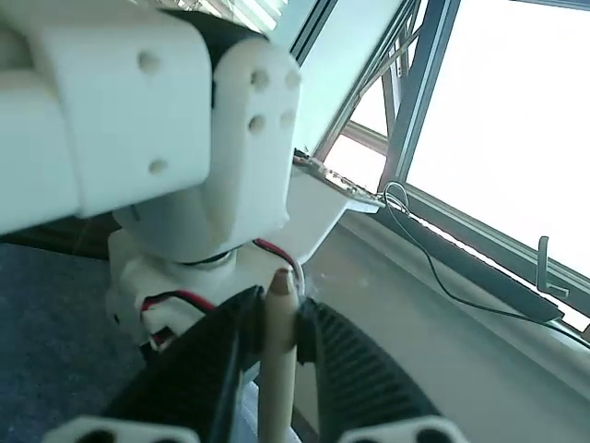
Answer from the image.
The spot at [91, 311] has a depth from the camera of 52 cm.
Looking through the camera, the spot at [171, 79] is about 9 cm away.
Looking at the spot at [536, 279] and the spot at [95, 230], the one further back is the spot at [536, 279].
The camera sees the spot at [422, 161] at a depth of 95 cm.
